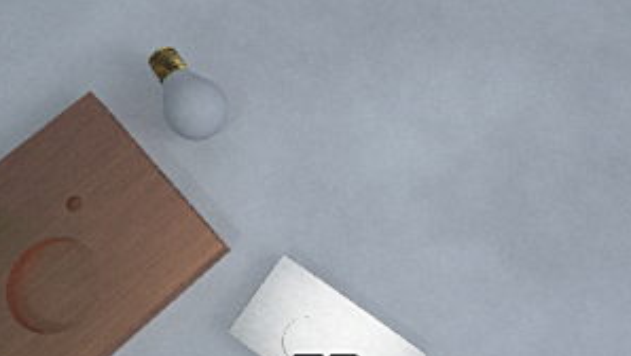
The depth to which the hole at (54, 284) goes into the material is 9 mm.
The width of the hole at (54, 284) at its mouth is 47 mm.
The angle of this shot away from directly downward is 16°.
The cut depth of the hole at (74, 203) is 5 mm.
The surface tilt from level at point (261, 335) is 0°.
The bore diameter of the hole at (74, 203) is 8 mm.
